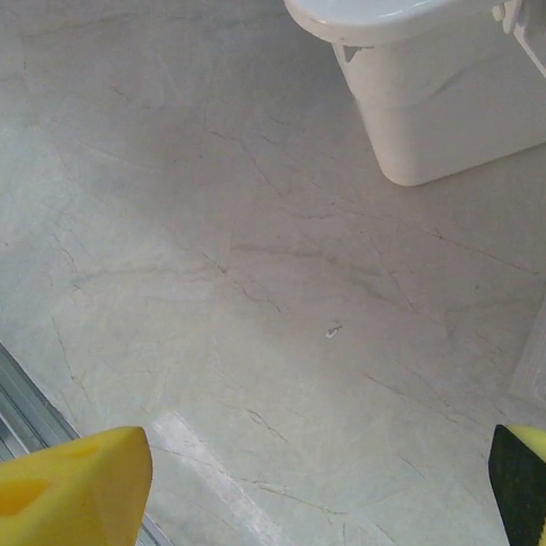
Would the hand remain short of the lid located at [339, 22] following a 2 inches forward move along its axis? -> yes
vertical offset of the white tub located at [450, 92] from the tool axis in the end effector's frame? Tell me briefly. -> Move the gripper 2.3 inches up.
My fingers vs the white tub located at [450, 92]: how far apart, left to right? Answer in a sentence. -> In the left-right direction, the white tub located at [450, 92] is displaced from the claw by 2.3 inches to the right.
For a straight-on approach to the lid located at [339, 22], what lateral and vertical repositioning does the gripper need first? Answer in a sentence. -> Lining the jaws up with the lid located at [339, 22] requires a translation of 0.2 inches to the right and 3.2 inches up.
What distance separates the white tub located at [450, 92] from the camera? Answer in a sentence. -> In camera coordinates, the white tub located at [450, 92] has a depth of 7.9 inches.
